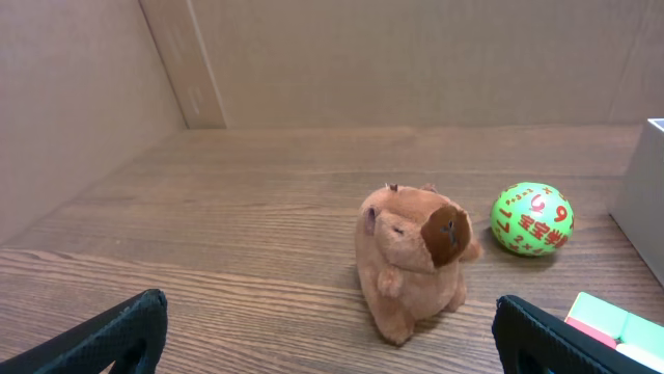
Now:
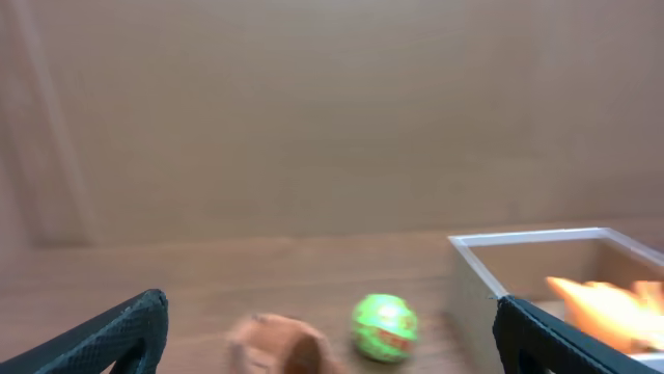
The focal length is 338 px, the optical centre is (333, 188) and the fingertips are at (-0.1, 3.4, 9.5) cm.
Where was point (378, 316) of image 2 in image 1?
[528, 204]
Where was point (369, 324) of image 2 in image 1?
[517, 212]
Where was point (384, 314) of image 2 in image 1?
[535, 202]
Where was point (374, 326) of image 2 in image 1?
[522, 215]
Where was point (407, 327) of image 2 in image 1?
[560, 219]
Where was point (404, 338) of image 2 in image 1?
[555, 230]
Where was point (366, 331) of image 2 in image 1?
[512, 220]
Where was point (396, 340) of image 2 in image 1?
[547, 232]
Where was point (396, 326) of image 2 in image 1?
[548, 217]
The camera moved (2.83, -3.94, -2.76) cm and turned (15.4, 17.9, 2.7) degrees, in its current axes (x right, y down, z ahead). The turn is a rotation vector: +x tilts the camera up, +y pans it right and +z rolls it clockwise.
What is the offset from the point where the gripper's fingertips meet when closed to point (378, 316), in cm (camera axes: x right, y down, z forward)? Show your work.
Match in image 1: (528, 204)
Lens distortion: small
Without the rotation = (528, 204) rotated by (-15.4, -17.9, -2.7) degrees = (413, 285)
Shift in x = 413 − 378 = 35 px
Pixels from centre = 413 − 333 = 80 px
Depth = (focal length × move right − pixels from centre × move ahead) ÷ shift = (338 × 2.83 − 80 × (-2.76)) ÷ 35 = (956.54 − (-220.8)) ÷ 35 = 1177.34 ÷ 35 = 33.6 cm
Right of the camera = (x − centre x) × depth ÷ focal length = (378 − 333) × 33.6 ÷ 338 = 4.5 cm
Down from the camera = (y − centre y) × depth ÷ focal length = (316 − 188) × 33.6 ÷ 338 = 12.7 cm
From the fingertips = (right, down, depth) − fingertips = (4.5, 12.7, 33.6) − (-0.1, 3.4, 9.5) = (4.6, 9.3, 24.1) cm
Would closing now pinch that exact spot? no
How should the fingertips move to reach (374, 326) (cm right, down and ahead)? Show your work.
Match in image 1: (522, 215)
Lens distortion: small
Without the rotation = (522, 215) rotated by (-15.4, -17.9, -2.7) degrees = (409, 296)
Shift in x = 409 − 374 = 35 px
Pixels from centre = 409 − 333 = 76 px
Depth = (focal length × move right − pixels from centre × move ahead) ÷ shift = (338 × 2.83 − 76 × (-2.76)) ÷ 35 = (956.54 − (-209.76)) ÷ 35 = 1166.3 ÷ 35 = 33.3 cm
Right of the camera ≈ 4.1 cm
Down from the camera ≈ 13.8 cm
From the fingertips = (right, down, depth) − fingertips = (4.1, 13.8, 33.3) − (-0.1, 3.4, 9.5) = (4.2, 10.4, 23.8) cm
Would closing now pinch that exact spot? no
